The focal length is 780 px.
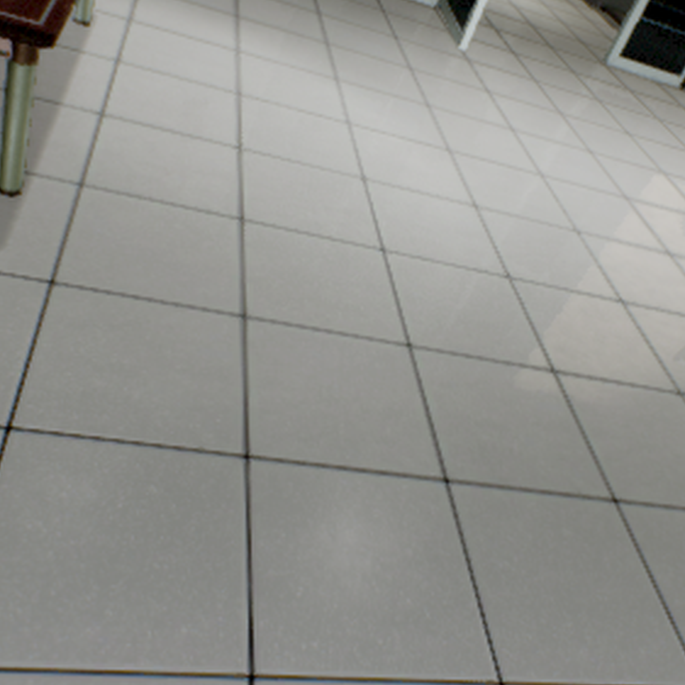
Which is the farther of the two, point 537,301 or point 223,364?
point 537,301

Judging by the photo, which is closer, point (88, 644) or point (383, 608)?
point (88, 644)

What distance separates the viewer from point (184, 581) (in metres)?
1.53

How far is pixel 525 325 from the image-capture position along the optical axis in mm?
2621

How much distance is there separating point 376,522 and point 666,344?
5.22ft

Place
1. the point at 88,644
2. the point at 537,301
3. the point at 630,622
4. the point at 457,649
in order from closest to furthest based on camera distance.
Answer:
the point at 88,644 → the point at 457,649 → the point at 630,622 → the point at 537,301

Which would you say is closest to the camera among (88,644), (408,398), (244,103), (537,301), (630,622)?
(88,644)

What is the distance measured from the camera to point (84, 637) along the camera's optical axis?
140cm

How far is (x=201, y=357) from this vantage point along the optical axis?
200 centimetres

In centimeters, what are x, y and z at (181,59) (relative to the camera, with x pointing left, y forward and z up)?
(70, 337, 125)

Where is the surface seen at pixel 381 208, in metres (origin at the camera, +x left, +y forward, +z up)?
(-0.15, 2.92, 0.52)

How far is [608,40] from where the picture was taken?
22.4ft

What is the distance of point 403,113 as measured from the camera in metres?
3.75

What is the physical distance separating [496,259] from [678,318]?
793 millimetres

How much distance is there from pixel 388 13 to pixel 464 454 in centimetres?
392

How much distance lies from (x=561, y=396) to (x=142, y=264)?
4.27 feet

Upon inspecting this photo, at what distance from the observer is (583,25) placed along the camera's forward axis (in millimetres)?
6981

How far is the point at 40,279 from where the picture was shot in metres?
2.03

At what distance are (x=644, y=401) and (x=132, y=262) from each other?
1.65 meters

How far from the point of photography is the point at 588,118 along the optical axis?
15.5 ft

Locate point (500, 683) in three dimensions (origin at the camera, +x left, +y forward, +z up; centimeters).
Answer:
(-32, 158, -66)

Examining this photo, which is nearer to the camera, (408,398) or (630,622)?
(630,622)

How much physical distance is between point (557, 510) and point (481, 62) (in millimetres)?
3691
